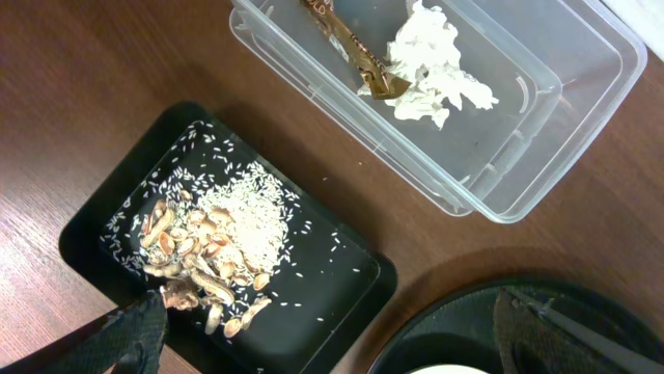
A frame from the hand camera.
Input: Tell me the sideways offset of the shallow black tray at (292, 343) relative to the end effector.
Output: Estimate: 4.2 centimeters left.
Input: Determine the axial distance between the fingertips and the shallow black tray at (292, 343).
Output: It's 16.8 centimeters.
